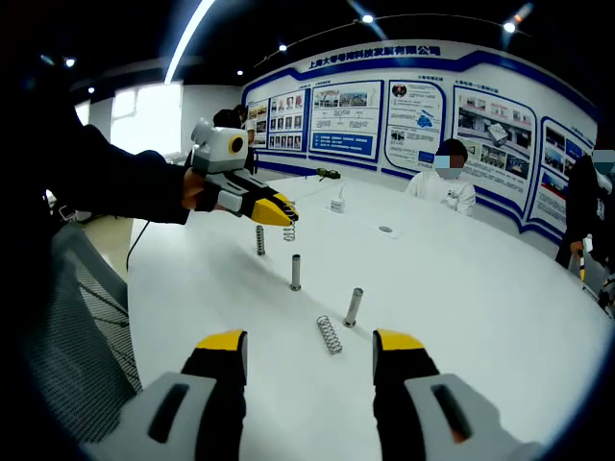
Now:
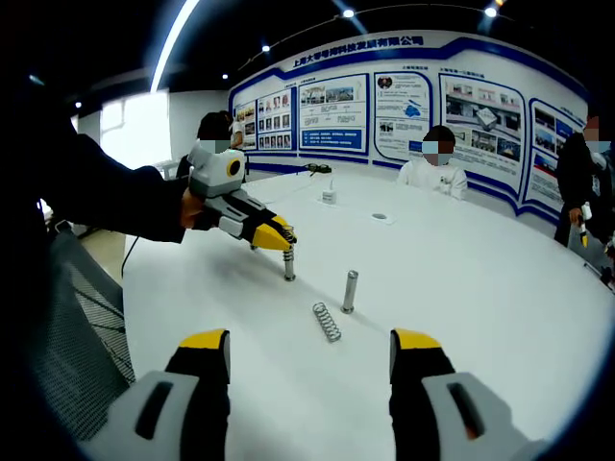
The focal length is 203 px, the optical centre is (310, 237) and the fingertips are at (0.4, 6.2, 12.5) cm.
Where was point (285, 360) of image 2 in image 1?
[288, 369]
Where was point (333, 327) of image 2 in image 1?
[335, 339]
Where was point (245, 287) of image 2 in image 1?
[251, 293]
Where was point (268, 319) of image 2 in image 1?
[273, 328]
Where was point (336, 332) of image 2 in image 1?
[337, 345]
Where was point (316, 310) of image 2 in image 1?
[320, 323]
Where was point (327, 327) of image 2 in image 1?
[329, 339]
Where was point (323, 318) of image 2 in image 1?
[326, 330]
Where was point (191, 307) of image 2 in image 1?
[196, 310]
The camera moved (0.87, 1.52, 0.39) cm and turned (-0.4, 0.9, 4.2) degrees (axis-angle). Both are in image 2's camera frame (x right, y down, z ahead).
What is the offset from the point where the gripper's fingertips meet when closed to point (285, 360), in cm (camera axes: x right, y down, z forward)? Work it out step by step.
In image 1: (288, 369)
Lens distortion: noticeable, but triangulation still works here
Corrected for the turn = (288, 369) rotated by (0.4, -0.9, -4.2) degrees = (295, 369)
Disparity in x = 295 - 285 = 10 px
Pixels from centre = 295 - 310 = -15 px
Depth = (focal length * move right - pixels from centre * move ahead) / disparity = (203 * 0.87 - (-15) * 0.39) / 10 = (176.61 - (-5.85)) / 10 = 182.46 / 10 = 18.2 cm
Right of the camera: about -2.6 cm
Down from the camera: about 12.8 cm
Offset = (right, down, depth) - fingertips = (-2.6, 12.8, 18.2) - (0.4, 6.2, 12.5) = (-3.0, 6.6, 5.7) cm
Between the fingers? no
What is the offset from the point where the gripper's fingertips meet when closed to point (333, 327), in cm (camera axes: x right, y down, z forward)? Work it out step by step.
In image 1: (335, 339)
Lens distortion: small
Corrected for the turn = (335, 339) rotated by (0.4, -0.9, -4.2) degrees = (339, 335)
Disparity in y = 335 - 327 = 8 px, too small to triangulate
Depth by eye: about 20.2 cm
Right of the camera: about 2.5 cm
Down from the camera: about 9.6 cm
Offset = (right, down, depth) - fingertips = (2.5, 9.6, 20.2) - (0.4, 6.2, 12.5) = (2.1, 3.4, 7.7) cm
Between the fingers? no
